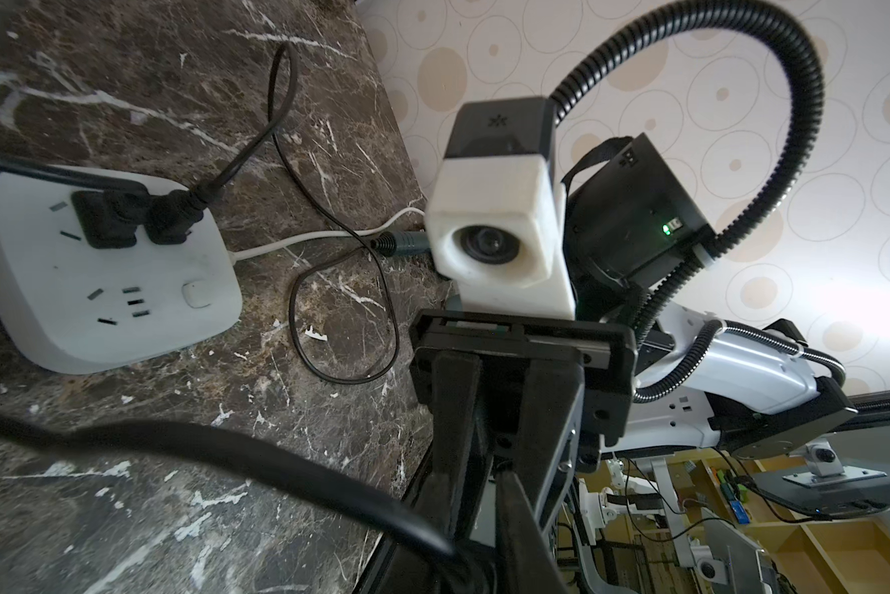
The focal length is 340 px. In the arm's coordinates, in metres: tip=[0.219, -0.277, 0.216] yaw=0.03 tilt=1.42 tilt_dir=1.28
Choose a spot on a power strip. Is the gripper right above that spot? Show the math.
Power strip: at (149, 324)
Going straight down, the gripper lands at: (81, 549)
Gap right in the image ≈ -0.041 m, ignoring height (the point only appears right of the landing spot because of the viewpoint)
Gap up in the image ≈ 0.088 m
Image right, in the arm's axes = (cos(yaw), sin(yaw)) = (cos(0.03), sin(0.03)) = (1.000, 0.030)
Image up, in the arm's axes = (-sin(yaw), cos(yaw)) = (-0.030, 1.000)
Move = gap right × image right + gap up × image up = -0.041 × (1.000, 0.030) + 0.088 × (-0.030, 1.000) = (-0.044, 0.087) m
New position = tip + move = (0.219, -0.277) + (-0.044, 0.087) = (0.175, -0.190) m
Distance to move = √((-0.044)² + 0.087²) = 0.097 m
Lined up (within 0.02 m)? 0.097 ≥ 0.02, so no
